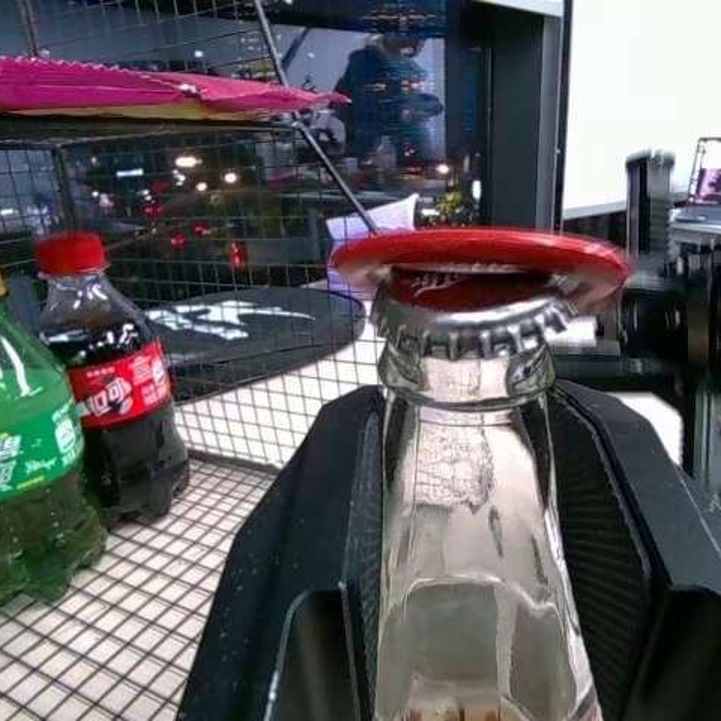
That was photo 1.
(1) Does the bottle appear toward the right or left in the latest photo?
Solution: left
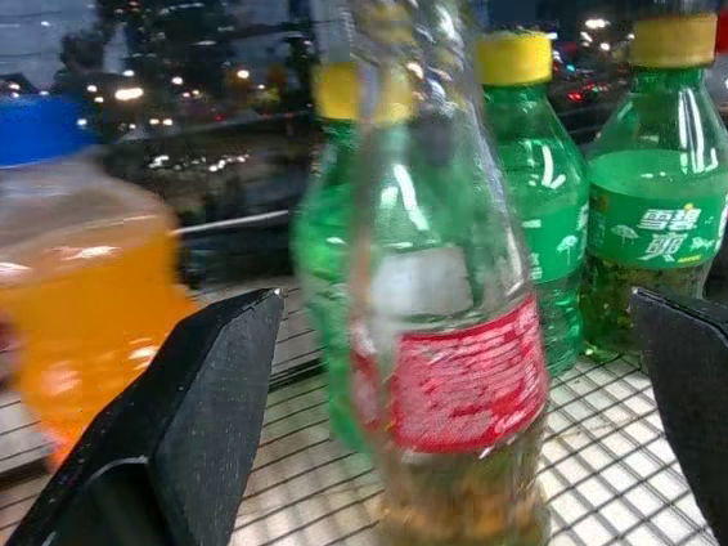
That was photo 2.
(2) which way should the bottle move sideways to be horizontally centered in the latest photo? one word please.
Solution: left
